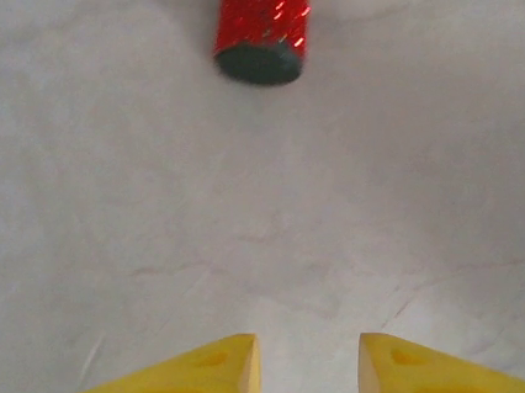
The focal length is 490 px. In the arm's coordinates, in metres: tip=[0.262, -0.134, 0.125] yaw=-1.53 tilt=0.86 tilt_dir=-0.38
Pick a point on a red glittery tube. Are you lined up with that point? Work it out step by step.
Red glittery tube: pixel (260, 42)
Where the gripper would land, going straight down: (188, 345)
Offset right in the image ≈ 0.013 m
Offset up in the image ≈ 0.114 m
Image right, in the arm's axes = (cos(yaw), sin(yaw)) = (cos(-1.53), sin(-1.53)) = (0.041, -0.999)
Image up, in the arm's axes = (-sin(yaw), cos(yaw)) = (0.999, 0.041)
Move = offset right × image right + offset up × image up = 0.013 × (0.041, -0.999) + 0.114 × (0.999, 0.041) = (0.114, -0.008) m
New position = tip + move = (0.262, -0.134) + (0.114, -0.008) = (0.376, -0.142) m
Length of the move = √(0.114² + (-0.008)²) = 0.114 m
Lined up (within 0.02 m)? 0.114 ≥ 0.02, so no
